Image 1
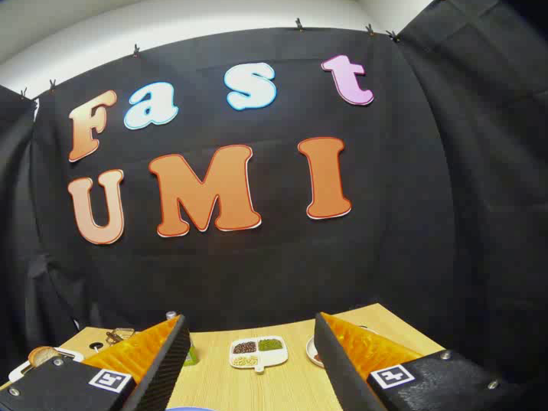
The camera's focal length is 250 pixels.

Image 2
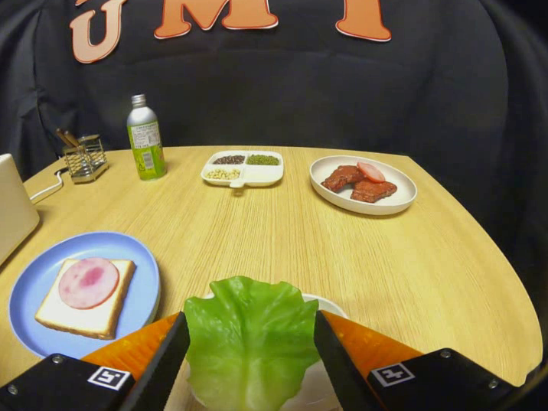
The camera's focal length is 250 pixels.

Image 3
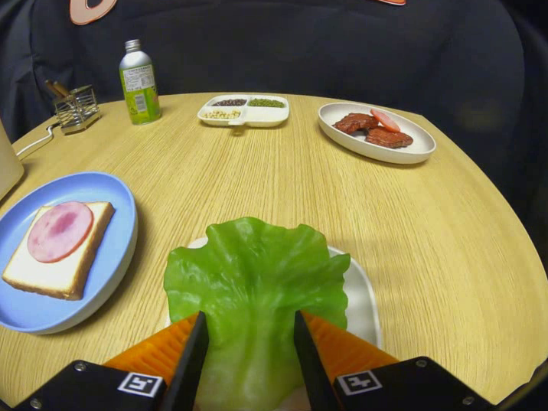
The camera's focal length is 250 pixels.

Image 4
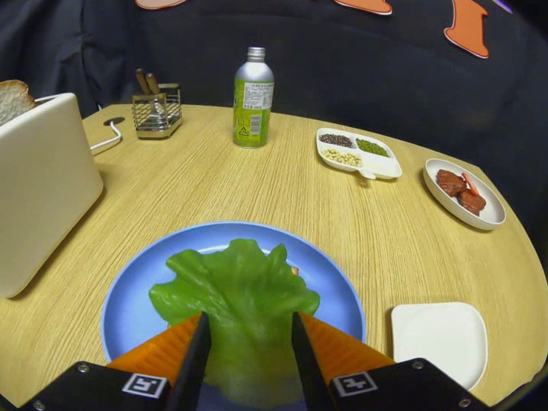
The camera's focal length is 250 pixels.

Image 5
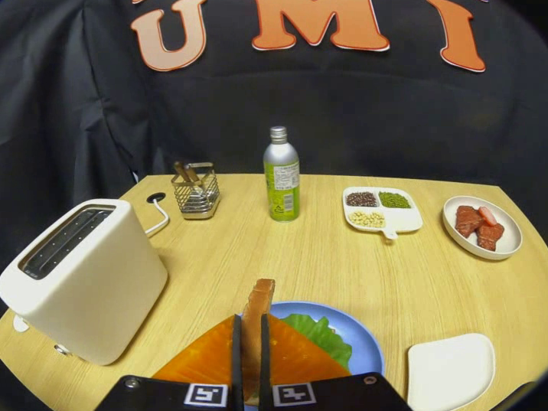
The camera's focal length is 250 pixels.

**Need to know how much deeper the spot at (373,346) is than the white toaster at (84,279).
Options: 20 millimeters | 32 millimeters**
32 millimeters

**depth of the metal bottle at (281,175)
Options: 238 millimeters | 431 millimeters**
431 millimeters

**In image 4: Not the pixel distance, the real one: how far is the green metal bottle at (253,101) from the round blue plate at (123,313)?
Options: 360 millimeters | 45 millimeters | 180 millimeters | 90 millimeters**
360 millimeters

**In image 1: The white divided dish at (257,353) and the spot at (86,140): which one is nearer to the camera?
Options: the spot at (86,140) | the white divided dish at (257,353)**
the white divided dish at (257,353)

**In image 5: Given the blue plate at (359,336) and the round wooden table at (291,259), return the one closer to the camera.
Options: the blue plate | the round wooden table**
the blue plate

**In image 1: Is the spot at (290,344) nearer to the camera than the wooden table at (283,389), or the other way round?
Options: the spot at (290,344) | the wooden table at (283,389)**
the wooden table at (283,389)

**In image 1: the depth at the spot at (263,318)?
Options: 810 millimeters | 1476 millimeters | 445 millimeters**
810 millimeters

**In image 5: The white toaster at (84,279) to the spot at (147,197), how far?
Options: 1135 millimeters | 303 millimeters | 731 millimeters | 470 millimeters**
470 millimeters

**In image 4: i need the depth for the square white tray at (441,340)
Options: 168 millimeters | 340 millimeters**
168 millimeters

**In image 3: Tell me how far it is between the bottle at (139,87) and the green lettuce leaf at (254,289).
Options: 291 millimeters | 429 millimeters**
429 millimeters

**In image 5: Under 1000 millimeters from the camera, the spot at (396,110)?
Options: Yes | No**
Yes

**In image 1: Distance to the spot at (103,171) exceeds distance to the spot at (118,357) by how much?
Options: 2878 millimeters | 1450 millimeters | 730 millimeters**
730 millimeters

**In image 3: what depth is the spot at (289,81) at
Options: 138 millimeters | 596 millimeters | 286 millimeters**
596 millimeters

